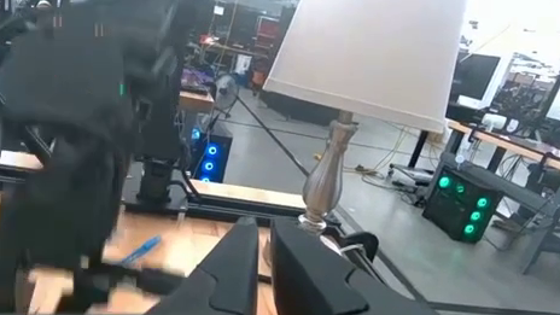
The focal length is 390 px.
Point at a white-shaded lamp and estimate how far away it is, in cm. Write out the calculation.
Location: (366, 57)
Edges: (271, 71), (445, 105)
Size in pixels = √((445 - 271)² + (105 - 71)²) = 177 px
Real size ≈ 23.1 cm
Distance from the camera = focal length · real size / size in pixels = 390 · 23.1 / 177 = 50.9 cm
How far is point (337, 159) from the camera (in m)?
0.602
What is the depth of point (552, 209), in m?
3.004
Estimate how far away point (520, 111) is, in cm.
372.8
